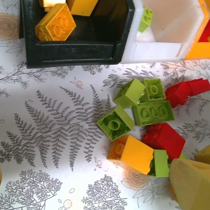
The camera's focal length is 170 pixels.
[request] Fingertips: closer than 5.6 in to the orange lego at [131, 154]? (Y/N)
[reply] Y.
